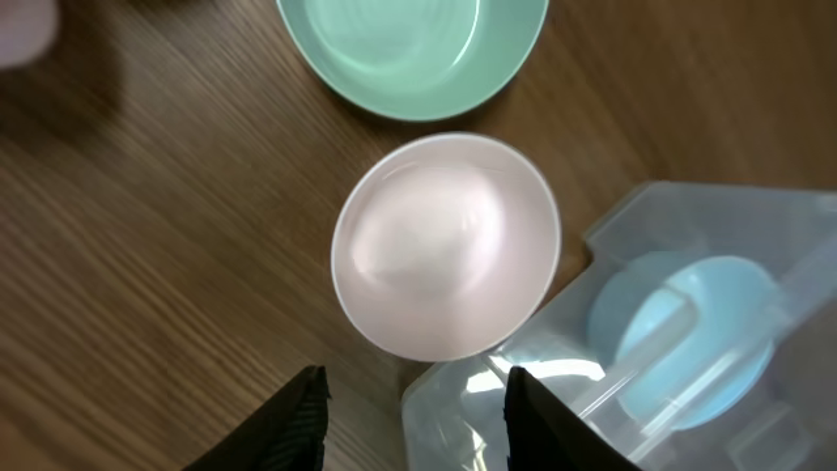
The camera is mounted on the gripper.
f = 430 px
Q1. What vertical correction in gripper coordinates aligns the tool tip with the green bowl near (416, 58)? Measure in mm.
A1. Go 58mm up.

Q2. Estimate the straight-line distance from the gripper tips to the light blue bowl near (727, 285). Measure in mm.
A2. Looks like 223mm.

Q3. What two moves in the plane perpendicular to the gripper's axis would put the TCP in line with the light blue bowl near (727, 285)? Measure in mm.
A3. You'd move 173mm to the right and 56mm down.

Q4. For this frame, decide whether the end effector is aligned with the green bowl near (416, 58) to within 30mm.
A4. No

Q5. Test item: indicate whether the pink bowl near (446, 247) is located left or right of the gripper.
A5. Going by the photo, right.

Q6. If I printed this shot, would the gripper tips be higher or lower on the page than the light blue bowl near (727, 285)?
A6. In the shot, the gripper tips appear lower than the light blue bowl near (727, 285).

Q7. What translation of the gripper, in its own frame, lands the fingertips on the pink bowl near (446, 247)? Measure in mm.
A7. The gripper should go 17mm to the right, 48mm down and 159mm forward.

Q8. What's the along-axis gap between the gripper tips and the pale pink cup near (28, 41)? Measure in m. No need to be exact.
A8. 0.13m.

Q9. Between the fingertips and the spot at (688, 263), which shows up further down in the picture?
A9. In the picture, the fingertips appear further down.

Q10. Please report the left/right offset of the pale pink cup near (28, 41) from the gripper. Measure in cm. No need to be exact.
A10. 17cm to the left or so.

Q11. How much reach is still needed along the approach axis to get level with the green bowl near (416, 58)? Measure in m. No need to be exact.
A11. It's 0.17m.

